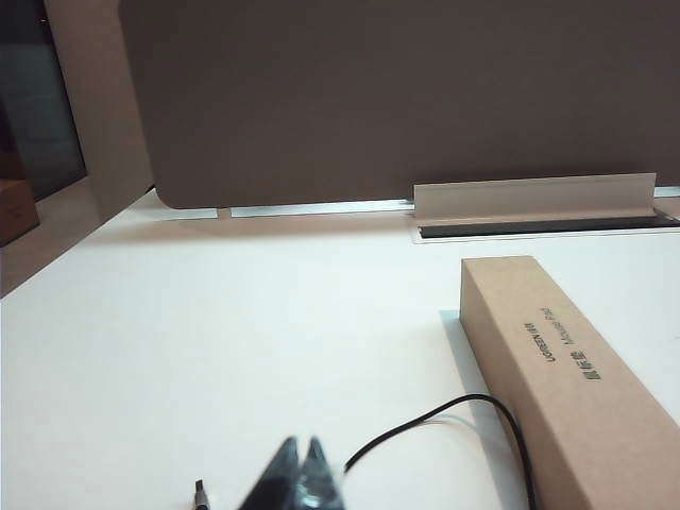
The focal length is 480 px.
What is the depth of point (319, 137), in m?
0.742
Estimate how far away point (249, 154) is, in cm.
75.5
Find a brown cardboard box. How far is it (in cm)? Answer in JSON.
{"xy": [17, 207], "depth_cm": 316.7}
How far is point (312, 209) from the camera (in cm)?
82.3
